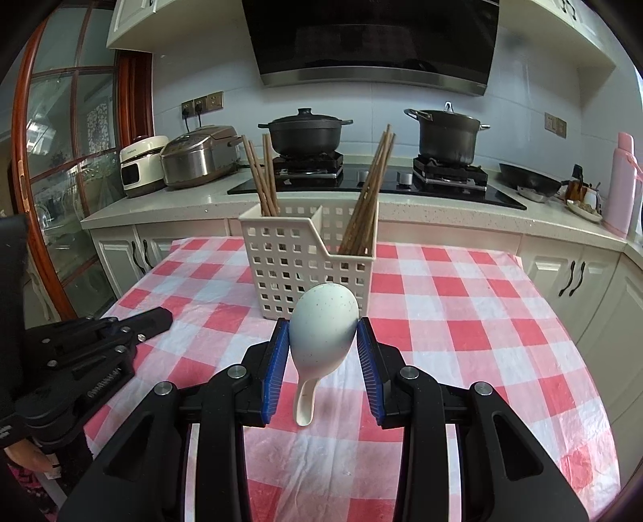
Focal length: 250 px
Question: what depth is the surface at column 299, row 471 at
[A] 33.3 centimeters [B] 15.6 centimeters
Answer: B

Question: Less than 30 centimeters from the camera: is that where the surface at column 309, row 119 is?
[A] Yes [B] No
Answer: B

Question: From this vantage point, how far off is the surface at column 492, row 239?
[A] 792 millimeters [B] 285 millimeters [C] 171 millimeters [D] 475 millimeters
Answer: D

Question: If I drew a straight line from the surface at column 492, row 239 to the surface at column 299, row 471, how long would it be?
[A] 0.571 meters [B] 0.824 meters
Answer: A

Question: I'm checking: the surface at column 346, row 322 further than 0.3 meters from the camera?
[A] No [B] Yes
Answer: A

